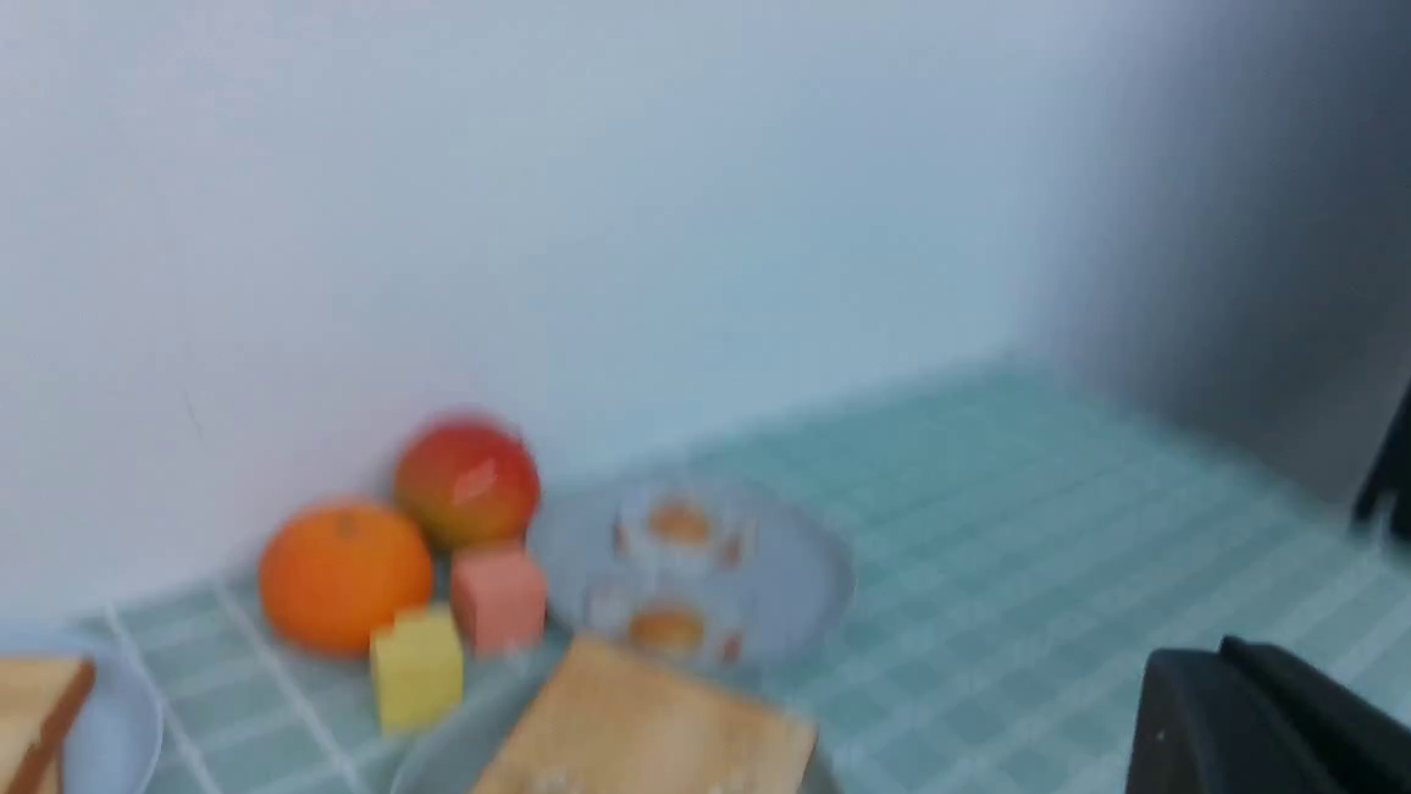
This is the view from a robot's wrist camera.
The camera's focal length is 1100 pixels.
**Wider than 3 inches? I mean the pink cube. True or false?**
False

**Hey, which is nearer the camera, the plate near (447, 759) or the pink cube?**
The plate

